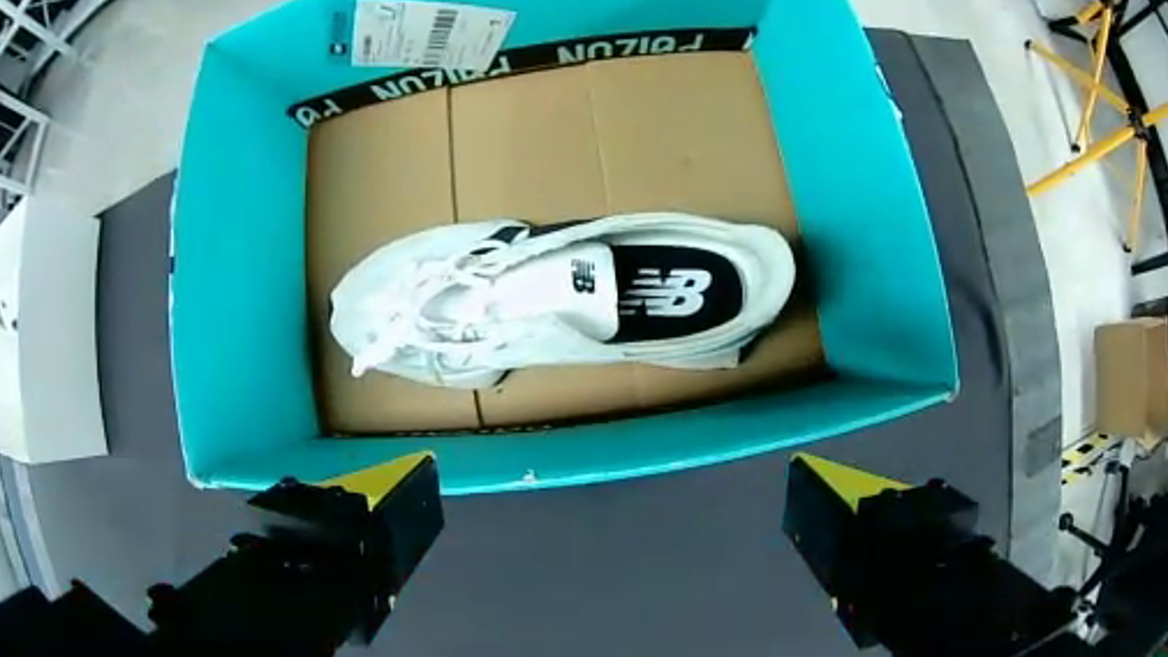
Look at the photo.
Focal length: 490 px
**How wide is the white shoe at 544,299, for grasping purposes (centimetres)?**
7.3cm

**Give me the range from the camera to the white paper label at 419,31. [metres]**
0.280m

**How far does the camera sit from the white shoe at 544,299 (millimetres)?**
250mm

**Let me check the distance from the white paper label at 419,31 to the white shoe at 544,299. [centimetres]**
20.7cm

